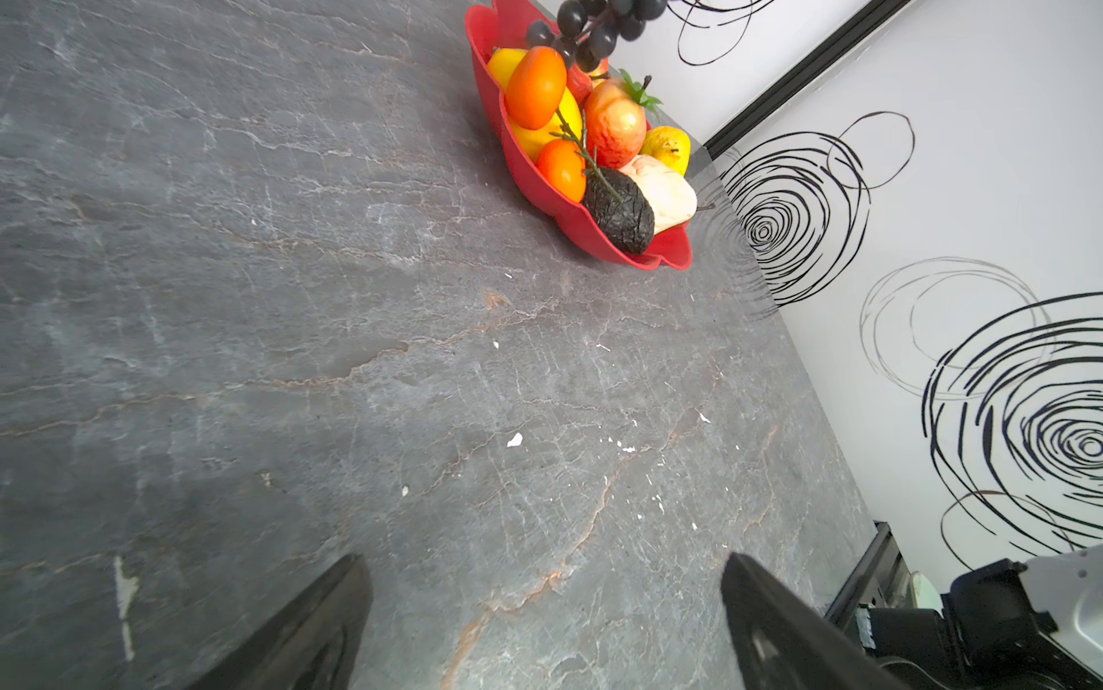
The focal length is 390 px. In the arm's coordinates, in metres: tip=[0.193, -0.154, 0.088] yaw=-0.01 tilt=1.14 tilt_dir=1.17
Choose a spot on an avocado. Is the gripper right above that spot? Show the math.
Avocado: at (626, 219)
Spot straight below the gripper: (404, 583)
Offset right in the image: about 0.113 m
Offset up in the image: about 0.226 m
Image right, in the arm's axes = (cos(yaw), sin(yaw)) = (cos(-0.01), sin(-0.01)) = (1.000, -0.010)
Image up, in the arm's axes = (-sin(yaw), cos(yaw)) = (0.010, 1.000)
Move = offset right * image right + offset up * image up = 0.113 * (1.000, -0.010) + 0.226 * (0.010, 1.000) = (0.115, 0.225) m
New position = tip + move = (0.193, -0.154) + (0.115, 0.225) = (0.308, 0.071) m
Length of the move = sqrt(0.115^2 + 0.225^2) = 0.253 m
Lined up (within 0.02 m)? 0.253 >= 0.02, so no
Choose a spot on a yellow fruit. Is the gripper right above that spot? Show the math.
Yellow fruit: at (664, 142)
Spot straight below the gripper: (404, 583)
Offset right in the image: about 0.153 m
Offset up in the image: about 0.327 m
Image right, in the arm's axes = (cos(yaw), sin(yaw)) = (cos(-0.01), sin(-0.01)) = (1.000, -0.010)
Image up, in the arm's axes = (-sin(yaw), cos(yaw)) = (0.010, 1.000)
Move = offset right * image right + offset up * image up = 0.153 * (1.000, -0.010) + 0.327 * (0.010, 1.000) = (0.156, 0.325) m
New position = tip + move = (0.193, -0.154) + (0.156, 0.325) = (0.349, 0.171) m
Length of the move = sqrt(0.156^2 + 0.325^2) = 0.361 m
Lined up (within 0.02 m)? 0.361 >= 0.02, so no
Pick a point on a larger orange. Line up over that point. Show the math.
Larger orange: at (537, 82)
Spot straight below the gripper: (404, 583)
Offset right in the image: about 0.009 m
Offset up in the image: about 0.244 m
Image right, in the arm's axes = (cos(yaw), sin(yaw)) = (cos(-0.01), sin(-0.01)) = (1.000, -0.010)
Image up, in the arm's axes = (-sin(yaw), cos(yaw)) = (0.010, 1.000)
Move = offset right * image right + offset up * image up = 0.009 * (1.000, -0.010) + 0.244 * (0.010, 1.000) = (0.011, 0.244) m
New position = tip + move = (0.193, -0.154) + (0.011, 0.244) = (0.204, 0.090) m
Length of the move = sqrt(0.011^2 + 0.244^2) = 0.244 m
Already lined up (within 0.02 m)? 0.244 >= 0.02, so no
